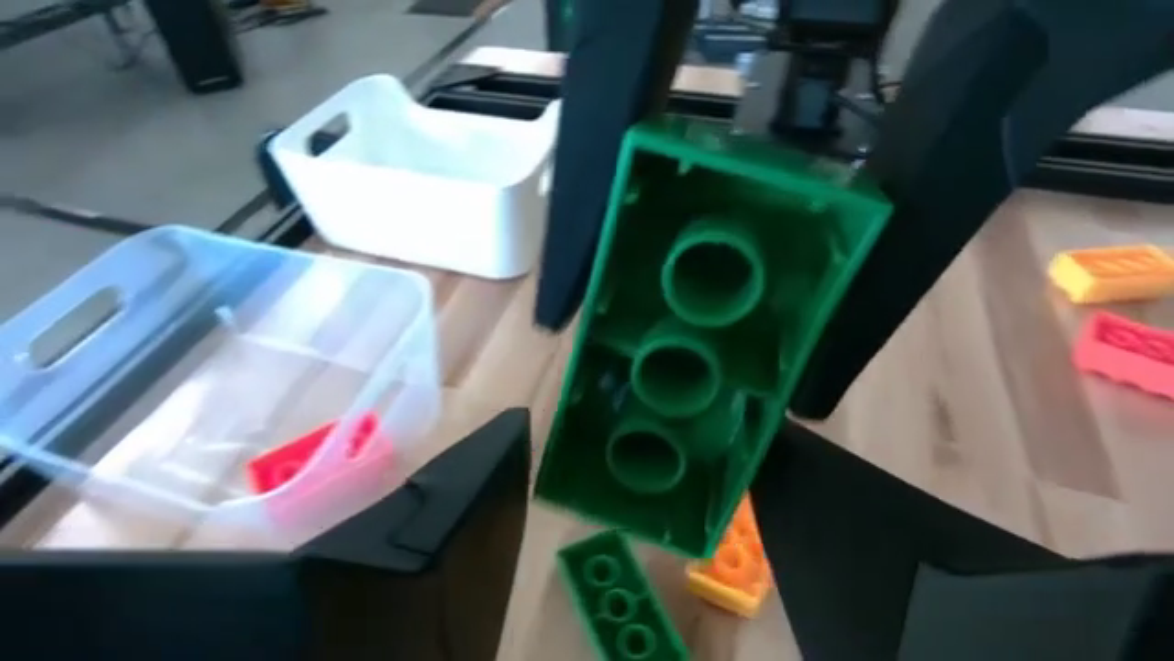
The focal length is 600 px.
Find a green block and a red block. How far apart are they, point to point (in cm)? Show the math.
Green block: at (719, 259), depth ~ 8.3 cm
Red block: at (1123, 351), depth ~ 33.6 cm
Offset across the image ~ 28.8 cm
Depth offset = 33.6 - 8.3 = 25.3 cm
Total distance = sqrt(offset across the image**2 + depth offset**2) = sqrt(28.8**2 + 25.3**2) = 38.3 cm
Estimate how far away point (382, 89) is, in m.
0.497
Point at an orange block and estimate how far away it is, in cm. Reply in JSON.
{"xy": [1097, 274], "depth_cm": 38.3}
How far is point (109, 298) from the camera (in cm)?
33.1
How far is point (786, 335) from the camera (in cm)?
8.3
